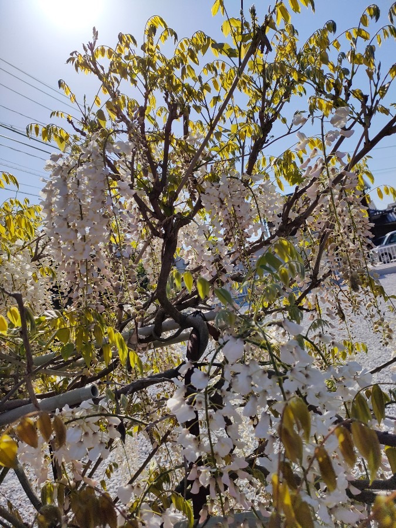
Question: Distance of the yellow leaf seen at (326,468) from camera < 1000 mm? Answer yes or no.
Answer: Yes.

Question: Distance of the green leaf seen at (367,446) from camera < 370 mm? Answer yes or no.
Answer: No.

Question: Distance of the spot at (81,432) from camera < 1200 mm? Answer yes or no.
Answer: Yes.

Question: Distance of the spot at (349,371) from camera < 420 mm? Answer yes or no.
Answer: No.

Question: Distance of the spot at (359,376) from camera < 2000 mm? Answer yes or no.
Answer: Yes.

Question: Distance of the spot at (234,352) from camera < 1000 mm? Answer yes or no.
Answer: Yes.

